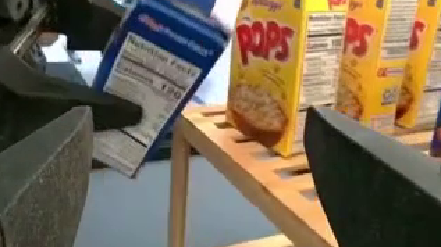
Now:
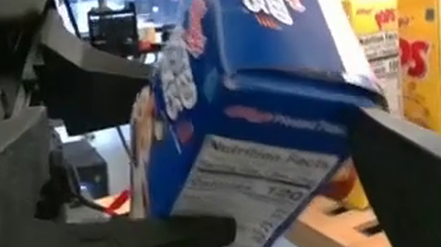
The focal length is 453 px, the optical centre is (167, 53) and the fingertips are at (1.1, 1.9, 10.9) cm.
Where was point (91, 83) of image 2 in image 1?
[91, 14]
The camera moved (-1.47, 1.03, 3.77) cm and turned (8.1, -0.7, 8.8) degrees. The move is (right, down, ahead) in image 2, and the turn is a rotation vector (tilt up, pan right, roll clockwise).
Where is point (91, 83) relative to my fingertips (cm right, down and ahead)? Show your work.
Match in image 1: (91, 14)
Lens distortion: small
Corrected for the turn = (91, 14) rotated by (-8.1, 0.7, -8.8) degrees = (97, 90)
Disparity in y = 90 - 83 = 7 px, too small to triangulate
Estimated depth ≈ 18.9 cm
Right of the camera = (x - centre x) * depth / focal length = (91 - 167) * 18.9 / 453 = -3.2 cm
Down from the camera = (y - centre y) * depth / focal length = (83 - 53) * 18.9 / 453 = 1.3 cm
From the fingertips = (right, down, depth) - fingertips = (-3.2, 1.3, 18.9) - (1.1, 1.9, 10.9) = (-4.3, -0.6, 8.0) cm
If I closed now, would that point be between the fingertips? no
